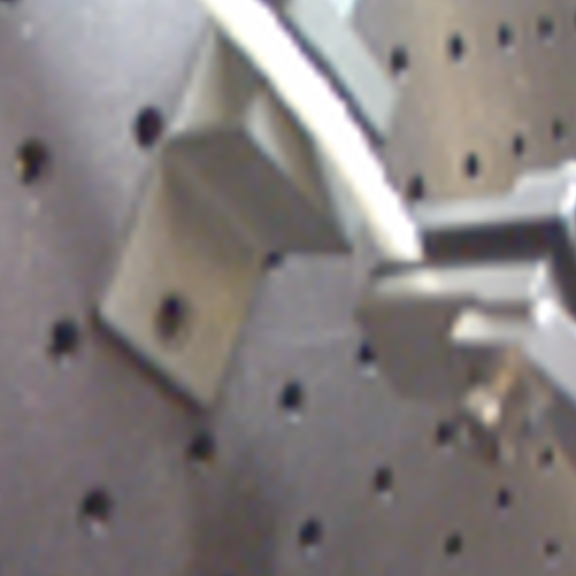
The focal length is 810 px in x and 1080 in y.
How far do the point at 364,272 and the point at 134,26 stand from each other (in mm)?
71

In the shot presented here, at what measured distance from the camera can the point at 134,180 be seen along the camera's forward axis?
0.149m

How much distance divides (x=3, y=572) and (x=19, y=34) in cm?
7.1

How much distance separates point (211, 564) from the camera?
16.2cm

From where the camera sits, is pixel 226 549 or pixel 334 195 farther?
pixel 226 549

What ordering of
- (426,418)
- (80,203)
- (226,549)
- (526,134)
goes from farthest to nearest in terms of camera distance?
(526,134), (426,418), (226,549), (80,203)

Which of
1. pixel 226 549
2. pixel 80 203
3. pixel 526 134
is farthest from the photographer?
pixel 526 134

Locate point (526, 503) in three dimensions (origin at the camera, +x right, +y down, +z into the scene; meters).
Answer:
(0.074, 0.050, 0.240)

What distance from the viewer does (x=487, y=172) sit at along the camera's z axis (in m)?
0.223

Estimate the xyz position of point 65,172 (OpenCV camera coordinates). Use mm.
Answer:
(-39, -15, 139)

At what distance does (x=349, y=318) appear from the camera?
0.613ft

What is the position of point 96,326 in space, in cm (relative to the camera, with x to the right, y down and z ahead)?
(-3.5, 0.5, 14.4)

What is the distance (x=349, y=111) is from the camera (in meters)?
0.151

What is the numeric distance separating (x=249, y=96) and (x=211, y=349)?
4.0cm

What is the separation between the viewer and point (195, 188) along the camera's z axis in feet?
0.505

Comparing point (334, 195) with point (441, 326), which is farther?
point (334, 195)

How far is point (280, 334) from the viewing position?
0.173 m

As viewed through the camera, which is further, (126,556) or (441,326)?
(126,556)

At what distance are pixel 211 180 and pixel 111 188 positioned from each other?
0.019 meters

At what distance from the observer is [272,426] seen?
0.563 feet

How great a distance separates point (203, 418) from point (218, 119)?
0.148ft

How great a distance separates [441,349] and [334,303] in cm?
6.2

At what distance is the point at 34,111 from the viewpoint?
13.5cm
